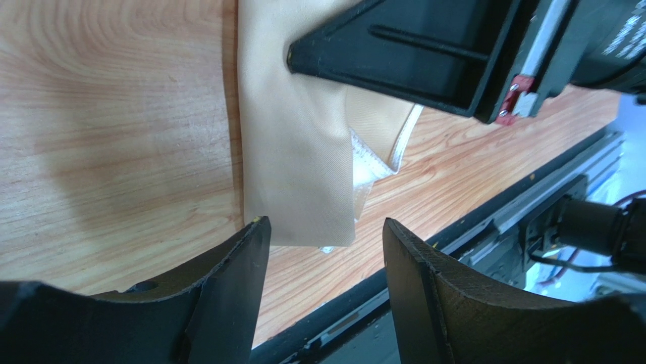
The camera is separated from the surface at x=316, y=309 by 22.2 cm.
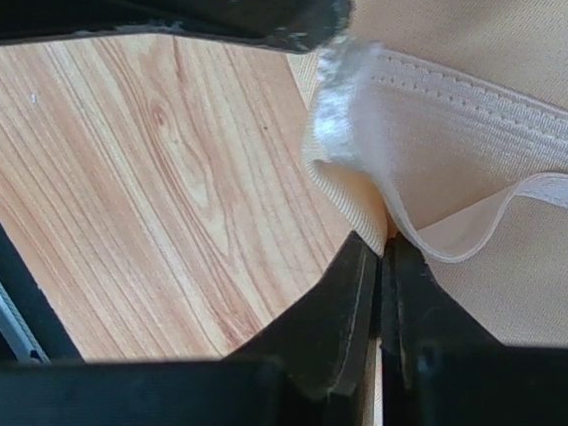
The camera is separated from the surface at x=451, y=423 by 3.2 cm.
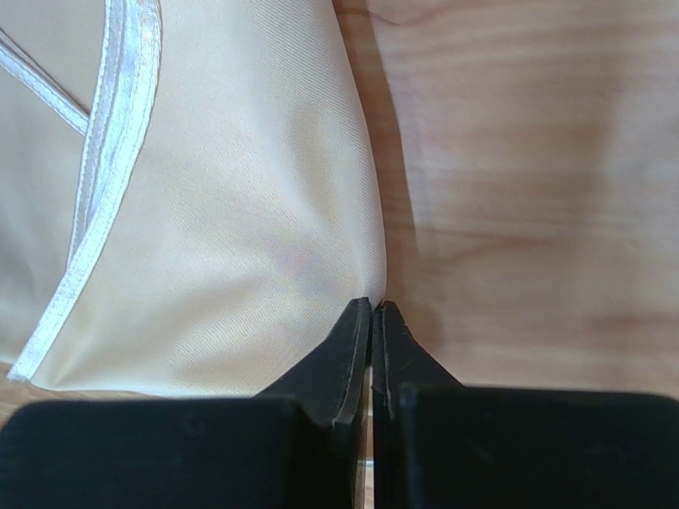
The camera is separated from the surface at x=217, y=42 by 14.7 cm.
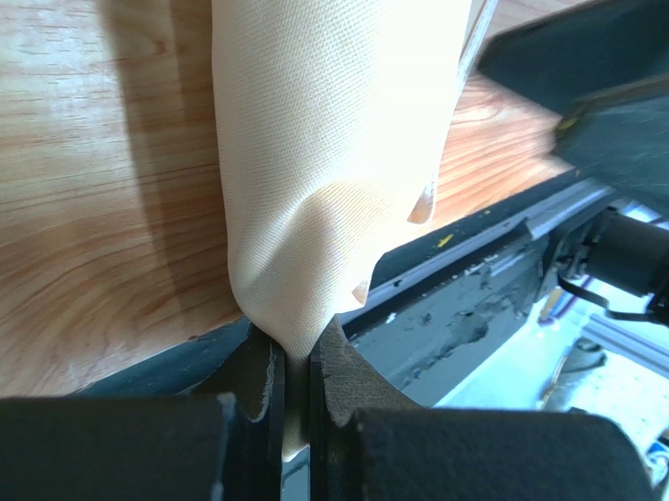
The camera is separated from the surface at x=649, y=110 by 8.6 cm.
